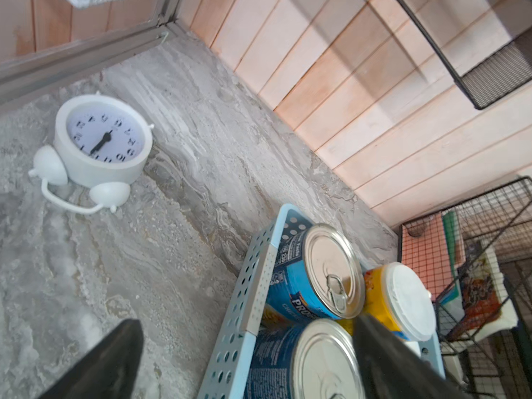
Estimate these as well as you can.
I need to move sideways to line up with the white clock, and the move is 14.7 centimeters left.
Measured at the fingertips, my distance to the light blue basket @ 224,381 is 13.5 centimeters.
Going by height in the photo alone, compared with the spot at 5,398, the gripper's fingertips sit higher.
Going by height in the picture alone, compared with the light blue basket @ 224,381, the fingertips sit higher.
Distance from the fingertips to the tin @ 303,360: 11.8 centimeters.
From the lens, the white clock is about 23.9 centimeters away.
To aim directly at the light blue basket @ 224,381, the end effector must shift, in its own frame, down.
